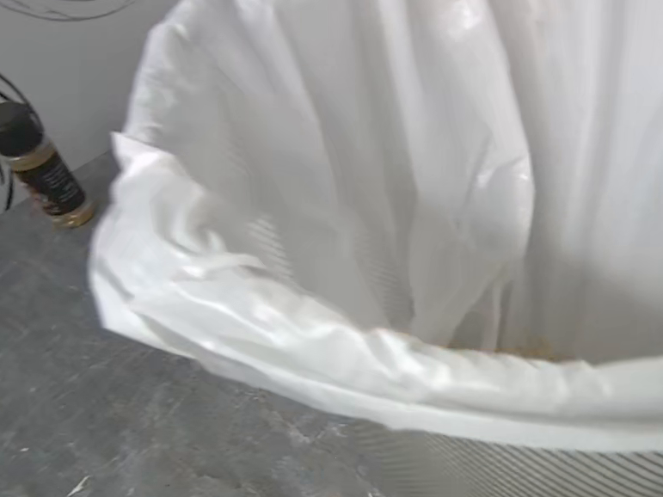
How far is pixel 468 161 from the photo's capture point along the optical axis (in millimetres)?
302

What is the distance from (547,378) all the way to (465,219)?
22.4 cm

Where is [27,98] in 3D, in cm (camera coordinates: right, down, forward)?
(-29.7, -14.1, 74.1)

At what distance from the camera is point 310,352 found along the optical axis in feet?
0.370

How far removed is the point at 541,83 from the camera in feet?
0.940

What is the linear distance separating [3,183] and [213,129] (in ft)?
2.087

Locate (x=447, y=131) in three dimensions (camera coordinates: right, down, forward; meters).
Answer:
(0.060, -0.055, 0.294)

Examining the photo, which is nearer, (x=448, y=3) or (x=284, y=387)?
(x=284, y=387)

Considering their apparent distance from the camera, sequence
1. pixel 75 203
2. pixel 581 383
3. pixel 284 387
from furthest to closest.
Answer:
pixel 75 203
pixel 284 387
pixel 581 383

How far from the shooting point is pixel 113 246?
0.501 feet

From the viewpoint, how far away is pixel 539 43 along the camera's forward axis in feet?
0.914

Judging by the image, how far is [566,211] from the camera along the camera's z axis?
0.308m

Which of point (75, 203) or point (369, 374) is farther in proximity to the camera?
point (75, 203)

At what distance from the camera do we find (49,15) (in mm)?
721

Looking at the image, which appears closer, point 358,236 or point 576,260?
point 358,236

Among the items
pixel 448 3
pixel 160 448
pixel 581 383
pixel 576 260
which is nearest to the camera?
pixel 581 383

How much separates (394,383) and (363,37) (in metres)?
0.200

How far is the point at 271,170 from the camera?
226mm

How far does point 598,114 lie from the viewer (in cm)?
27.6

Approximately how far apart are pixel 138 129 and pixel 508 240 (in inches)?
8.03

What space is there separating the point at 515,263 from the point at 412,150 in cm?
9.0

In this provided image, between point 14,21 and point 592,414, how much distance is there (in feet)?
2.425

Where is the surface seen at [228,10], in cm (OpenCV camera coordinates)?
(-3.1, -7.6, 22.9)
